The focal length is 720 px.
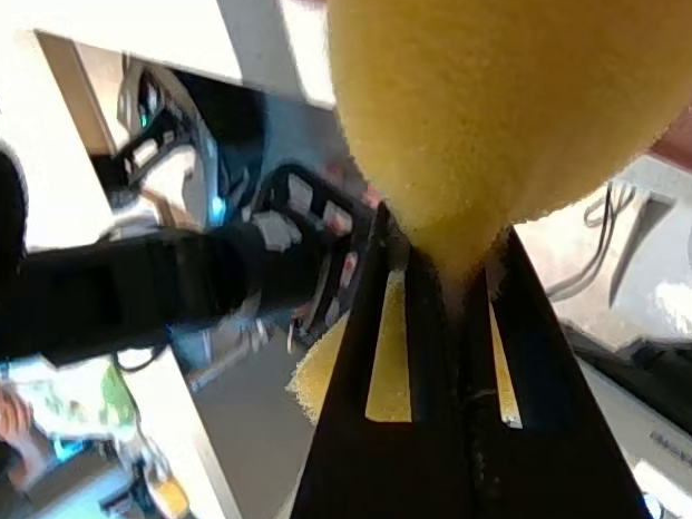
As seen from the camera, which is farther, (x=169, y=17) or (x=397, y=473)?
(x=169, y=17)

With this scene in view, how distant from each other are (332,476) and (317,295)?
0.516 m

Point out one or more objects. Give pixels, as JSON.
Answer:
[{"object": "sponge", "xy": [510, 23]}]

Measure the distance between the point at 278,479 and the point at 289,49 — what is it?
1.510 metres

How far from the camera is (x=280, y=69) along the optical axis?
1.697ft

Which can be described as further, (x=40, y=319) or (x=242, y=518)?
(x=242, y=518)

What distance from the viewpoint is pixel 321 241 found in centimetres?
58.9

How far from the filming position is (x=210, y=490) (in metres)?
1.636

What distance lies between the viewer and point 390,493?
0.249 ft

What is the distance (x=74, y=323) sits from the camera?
444 millimetres

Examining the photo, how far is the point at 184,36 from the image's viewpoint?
605 millimetres

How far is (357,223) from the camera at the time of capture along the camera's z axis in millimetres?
583

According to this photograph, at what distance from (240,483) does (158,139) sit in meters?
1.074

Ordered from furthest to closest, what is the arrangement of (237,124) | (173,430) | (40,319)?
(237,124) → (173,430) → (40,319)

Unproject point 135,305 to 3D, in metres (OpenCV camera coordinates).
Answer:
(-0.136, 0.030, 0.473)

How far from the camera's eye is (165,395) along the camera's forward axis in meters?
1.504

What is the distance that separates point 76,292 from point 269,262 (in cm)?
15.3

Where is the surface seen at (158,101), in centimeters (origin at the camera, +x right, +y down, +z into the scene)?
(-58.7, -49.6, 226.7)
